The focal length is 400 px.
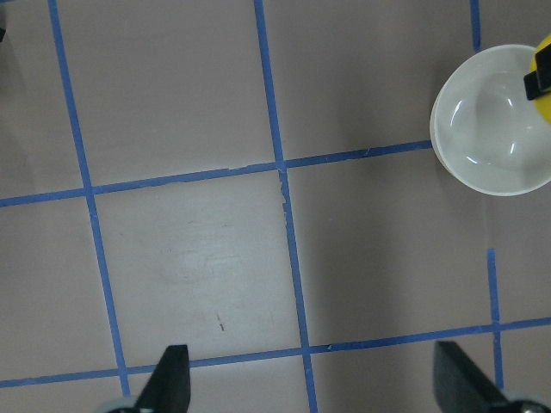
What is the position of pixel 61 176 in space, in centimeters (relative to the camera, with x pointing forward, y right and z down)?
(49.7, -27.4, -3.6)

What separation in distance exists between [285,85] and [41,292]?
0.410 metres

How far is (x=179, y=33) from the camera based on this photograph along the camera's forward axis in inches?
18.30

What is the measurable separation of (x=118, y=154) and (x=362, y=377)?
1.389 ft

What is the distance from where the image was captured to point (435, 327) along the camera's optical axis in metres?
0.520

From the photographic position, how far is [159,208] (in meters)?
0.501

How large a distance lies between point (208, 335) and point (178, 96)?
0.305m

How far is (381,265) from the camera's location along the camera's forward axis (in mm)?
508

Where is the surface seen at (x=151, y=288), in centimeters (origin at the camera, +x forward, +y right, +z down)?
(51.9, -16.8, 10.7)

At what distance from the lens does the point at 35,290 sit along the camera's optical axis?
0.524m

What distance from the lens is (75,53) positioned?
47.1 cm

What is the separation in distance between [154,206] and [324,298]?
0.799 feet

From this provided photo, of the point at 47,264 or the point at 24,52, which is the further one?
the point at 47,264

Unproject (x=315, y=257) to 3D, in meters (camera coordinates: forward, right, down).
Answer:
(0.508, 0.041, 0.066)

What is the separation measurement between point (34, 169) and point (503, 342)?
0.634m

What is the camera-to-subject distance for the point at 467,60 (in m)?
0.423

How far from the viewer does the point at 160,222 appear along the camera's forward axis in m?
0.504

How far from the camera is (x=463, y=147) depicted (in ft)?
1.568

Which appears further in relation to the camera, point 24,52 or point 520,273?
point 520,273

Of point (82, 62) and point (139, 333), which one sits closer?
point (82, 62)

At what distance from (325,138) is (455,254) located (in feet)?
0.719
